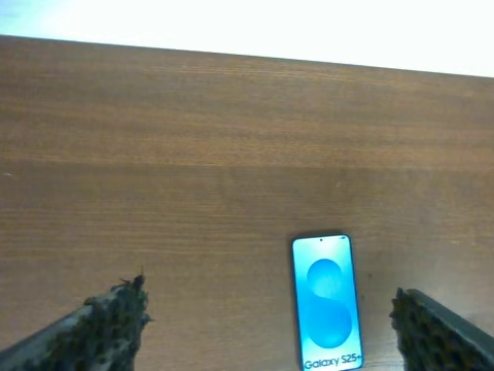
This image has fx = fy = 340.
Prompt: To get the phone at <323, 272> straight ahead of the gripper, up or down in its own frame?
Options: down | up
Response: down

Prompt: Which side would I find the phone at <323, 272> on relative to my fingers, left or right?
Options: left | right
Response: right

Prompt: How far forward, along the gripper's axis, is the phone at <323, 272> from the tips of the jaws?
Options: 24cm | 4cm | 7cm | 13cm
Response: 24cm

